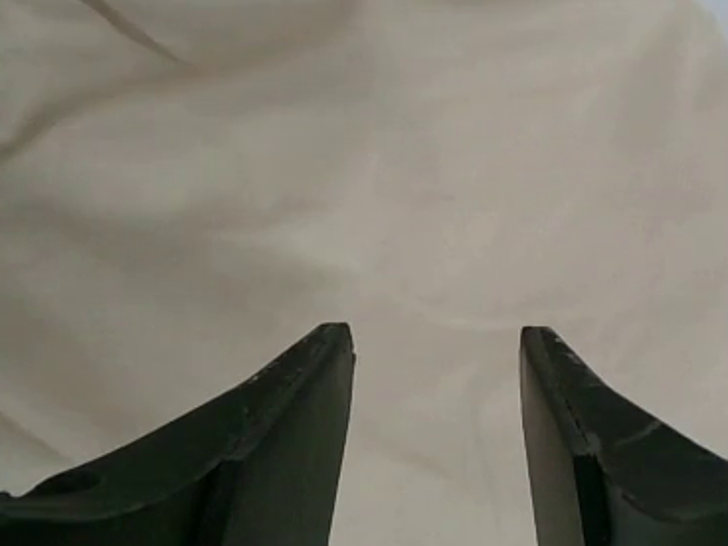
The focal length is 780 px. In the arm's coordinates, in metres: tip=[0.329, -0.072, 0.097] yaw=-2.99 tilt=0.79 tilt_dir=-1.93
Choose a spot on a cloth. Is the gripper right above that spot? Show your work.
Cloth: at (335, 109)
Spot straight below the gripper: (319, 253)
Offset right in the image ≈ 0.006 m
Offset up in the image ≈ 0.042 m
Image right, in the arm's axes = (cos(yaw), sin(yaw)) = (cos(-2.99), sin(-2.99)) = (-0.989, -0.151)
Image up, in the arm's axes = (-sin(yaw), cos(yaw)) = (0.151, -0.989)
Move = offset right × image right + offset up × image up = 0.006 × (-0.989, -0.151) + 0.042 × (0.151, -0.989) = (0.000, -0.042) m
Goal = tip + move = (0.329, -0.072) + (0.000, -0.042) = (0.329, -0.114) m
Distance to move = √(0.000² + (-0.042)²) = 0.042 m
Lined up (within 0.02 m)? 0.042 ≥ 0.02, so no
